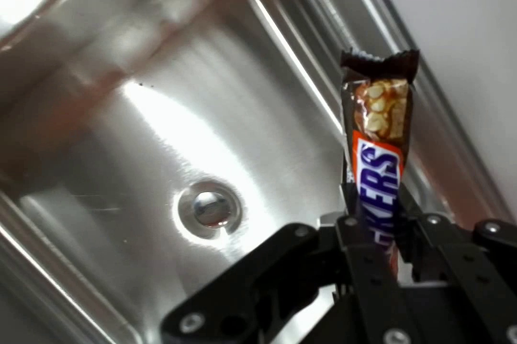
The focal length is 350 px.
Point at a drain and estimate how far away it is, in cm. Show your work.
Location: (209, 204)
Edges: (178, 209), (240, 209)
Span in pixels = 240 − 178 = 62 px
Physical span ≈ 6.7 cm
Distance from the camera = focal length × physical span ÷ span in pixels = 350 × 6.7 ÷ 62 = 37.8 cm
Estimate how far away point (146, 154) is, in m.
0.354
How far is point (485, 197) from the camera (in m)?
0.238
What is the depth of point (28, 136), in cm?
34.6
